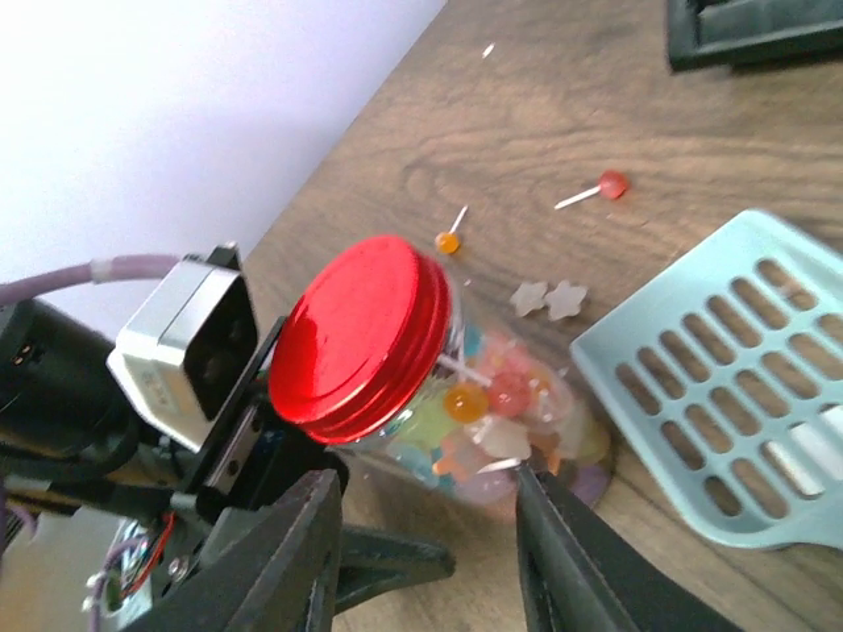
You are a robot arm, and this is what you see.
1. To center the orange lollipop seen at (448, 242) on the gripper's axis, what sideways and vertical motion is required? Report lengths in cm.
right 1.4 cm, down 2.9 cm
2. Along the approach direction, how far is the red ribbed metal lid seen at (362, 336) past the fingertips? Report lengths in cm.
5.2 cm
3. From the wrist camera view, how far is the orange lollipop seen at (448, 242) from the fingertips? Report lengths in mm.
259 mm
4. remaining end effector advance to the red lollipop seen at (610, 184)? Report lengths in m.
0.201 m
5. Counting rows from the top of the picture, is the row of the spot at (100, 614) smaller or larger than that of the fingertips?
larger
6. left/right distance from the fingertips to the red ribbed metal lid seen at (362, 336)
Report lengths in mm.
left 17 mm
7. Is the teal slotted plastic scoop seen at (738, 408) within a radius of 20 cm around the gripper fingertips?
yes
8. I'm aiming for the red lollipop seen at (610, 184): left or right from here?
right
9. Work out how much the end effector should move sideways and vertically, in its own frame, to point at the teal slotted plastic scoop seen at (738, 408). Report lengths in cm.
right 11.1 cm, down 3.5 cm
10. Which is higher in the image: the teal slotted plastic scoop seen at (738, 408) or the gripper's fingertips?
the teal slotted plastic scoop seen at (738, 408)
